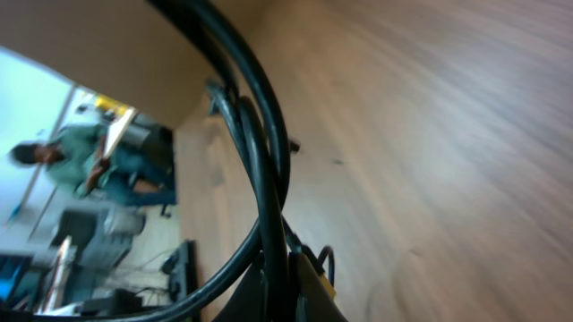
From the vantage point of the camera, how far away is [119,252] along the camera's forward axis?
9.794ft

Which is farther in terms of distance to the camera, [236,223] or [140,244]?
[140,244]

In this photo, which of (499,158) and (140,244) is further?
(140,244)

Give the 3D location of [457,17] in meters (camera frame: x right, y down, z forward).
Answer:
(0.186, -0.153, 0.307)

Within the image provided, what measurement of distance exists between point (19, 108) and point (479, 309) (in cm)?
294.3

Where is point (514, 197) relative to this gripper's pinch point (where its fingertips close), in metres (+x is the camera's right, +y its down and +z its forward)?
(0.180, -0.006, 0.130)

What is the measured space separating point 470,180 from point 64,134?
106.91 inches

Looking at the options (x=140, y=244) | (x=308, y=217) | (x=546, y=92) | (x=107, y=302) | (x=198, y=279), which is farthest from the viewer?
(x=140, y=244)

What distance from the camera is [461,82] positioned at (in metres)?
0.283

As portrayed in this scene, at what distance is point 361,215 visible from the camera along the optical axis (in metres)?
0.317

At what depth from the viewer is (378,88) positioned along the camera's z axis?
1.161ft

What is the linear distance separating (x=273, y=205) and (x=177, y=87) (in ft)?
2.493

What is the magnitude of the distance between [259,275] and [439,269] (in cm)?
23.0

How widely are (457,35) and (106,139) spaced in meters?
2.449

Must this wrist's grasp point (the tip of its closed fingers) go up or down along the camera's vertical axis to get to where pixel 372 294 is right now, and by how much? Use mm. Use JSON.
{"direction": "down", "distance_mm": 96}

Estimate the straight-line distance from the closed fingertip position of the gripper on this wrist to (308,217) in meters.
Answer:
0.281

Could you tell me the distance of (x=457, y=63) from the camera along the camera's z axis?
11.47 inches

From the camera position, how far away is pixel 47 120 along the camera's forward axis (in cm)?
227.5

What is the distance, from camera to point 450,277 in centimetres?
23.8

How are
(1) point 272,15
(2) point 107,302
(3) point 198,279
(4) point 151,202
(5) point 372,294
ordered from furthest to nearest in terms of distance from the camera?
1. (4) point 151,202
2. (1) point 272,15
3. (3) point 198,279
4. (2) point 107,302
5. (5) point 372,294

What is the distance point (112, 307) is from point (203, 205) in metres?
0.228

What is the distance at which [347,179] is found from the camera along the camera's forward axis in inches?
13.59

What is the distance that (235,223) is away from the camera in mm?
482

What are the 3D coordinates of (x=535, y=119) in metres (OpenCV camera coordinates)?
(0.202, -0.033, 0.230)

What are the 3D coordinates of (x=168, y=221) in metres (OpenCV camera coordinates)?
(-0.996, 0.530, 2.511)

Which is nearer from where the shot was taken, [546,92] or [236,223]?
[546,92]

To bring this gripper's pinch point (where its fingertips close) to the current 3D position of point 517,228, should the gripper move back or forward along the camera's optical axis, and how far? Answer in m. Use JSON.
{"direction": "forward", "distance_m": 0.122}
